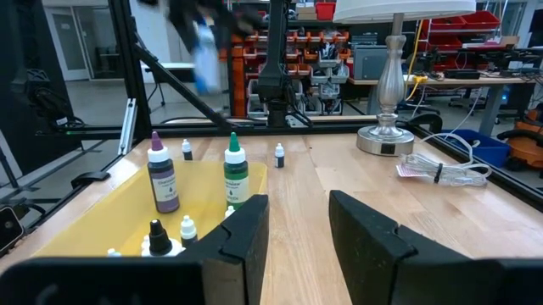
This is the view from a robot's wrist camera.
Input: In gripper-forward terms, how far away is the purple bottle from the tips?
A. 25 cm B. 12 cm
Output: A
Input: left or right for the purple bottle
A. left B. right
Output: A
